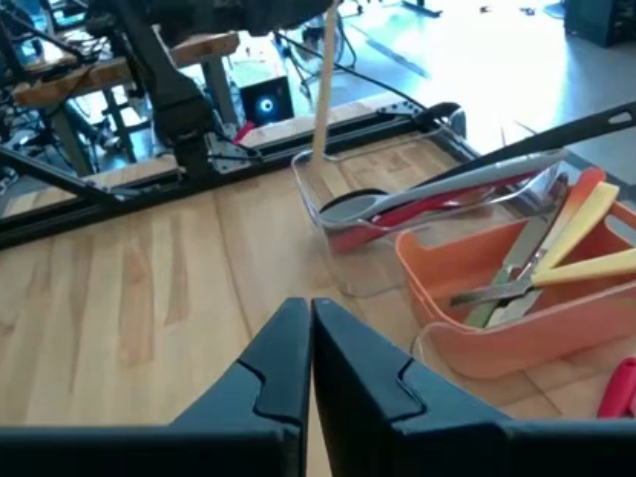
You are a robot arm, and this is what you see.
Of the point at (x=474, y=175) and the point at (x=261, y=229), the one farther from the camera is the point at (x=261, y=229).
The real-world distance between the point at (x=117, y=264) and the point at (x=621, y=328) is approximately 56.3 cm.
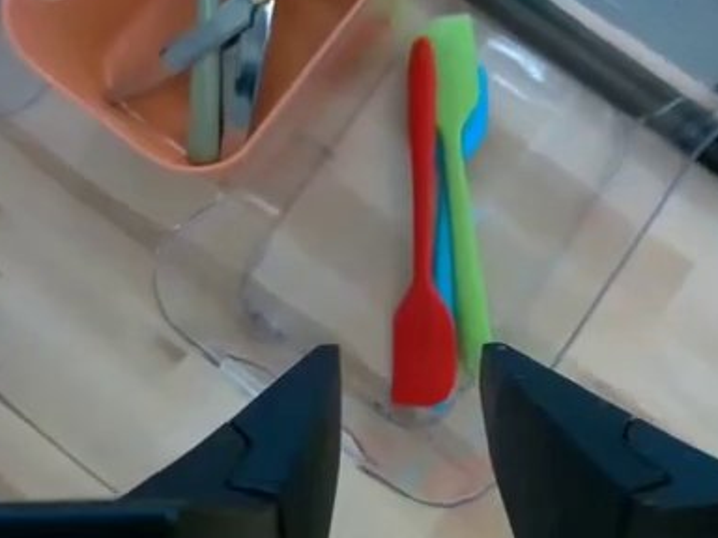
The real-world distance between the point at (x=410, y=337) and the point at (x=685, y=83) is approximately 21.6 cm.
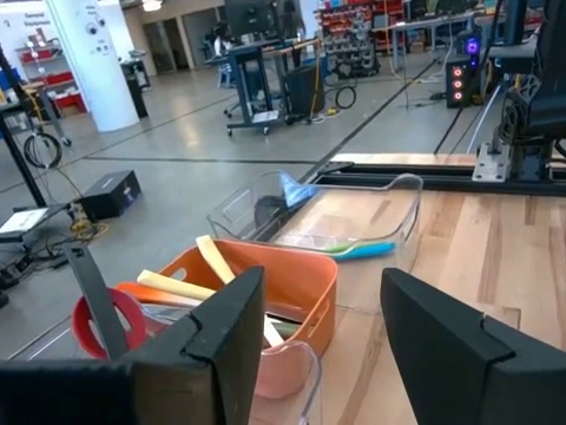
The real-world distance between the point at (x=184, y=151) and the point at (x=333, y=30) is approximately 259.8 cm.
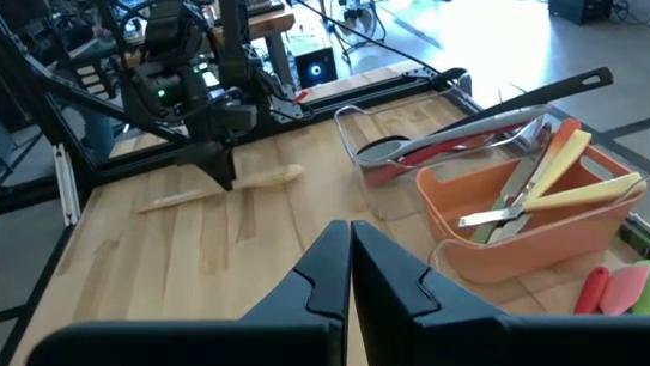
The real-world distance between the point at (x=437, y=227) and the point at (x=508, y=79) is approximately 248.0 cm.
